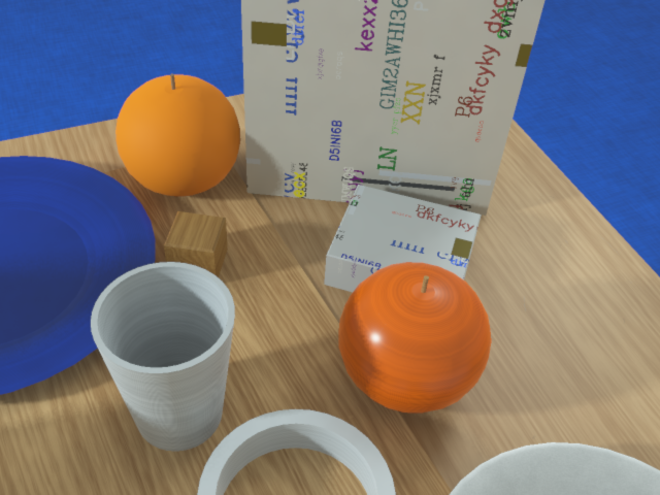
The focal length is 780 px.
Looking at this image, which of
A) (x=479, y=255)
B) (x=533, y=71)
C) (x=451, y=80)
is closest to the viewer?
(x=451, y=80)

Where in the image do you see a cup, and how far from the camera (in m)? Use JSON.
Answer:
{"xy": [167, 334], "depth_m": 0.404}

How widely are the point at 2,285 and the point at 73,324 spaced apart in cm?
6.2

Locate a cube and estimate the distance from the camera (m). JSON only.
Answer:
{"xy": [197, 241], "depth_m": 0.462}

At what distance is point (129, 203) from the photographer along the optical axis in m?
0.51

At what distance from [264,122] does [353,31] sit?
8.7 cm

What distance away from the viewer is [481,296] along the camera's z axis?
1.597 ft

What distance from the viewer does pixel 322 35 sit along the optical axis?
446mm

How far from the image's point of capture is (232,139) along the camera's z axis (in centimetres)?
50.5

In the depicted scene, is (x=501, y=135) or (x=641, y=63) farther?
(x=641, y=63)

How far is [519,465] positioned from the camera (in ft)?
1.27

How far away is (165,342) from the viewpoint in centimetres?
40.8

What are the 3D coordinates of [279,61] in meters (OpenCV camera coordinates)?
(-0.030, -0.111, 0.461)

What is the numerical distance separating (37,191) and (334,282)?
0.21 metres

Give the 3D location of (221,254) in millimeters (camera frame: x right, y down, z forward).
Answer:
(-68, 4, 481)

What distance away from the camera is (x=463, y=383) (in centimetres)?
38.7

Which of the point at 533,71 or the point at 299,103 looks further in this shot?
the point at 533,71

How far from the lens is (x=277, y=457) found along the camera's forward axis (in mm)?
401

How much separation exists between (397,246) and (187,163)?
0.466 ft

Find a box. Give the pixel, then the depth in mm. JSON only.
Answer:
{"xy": [397, 236], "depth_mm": 480}
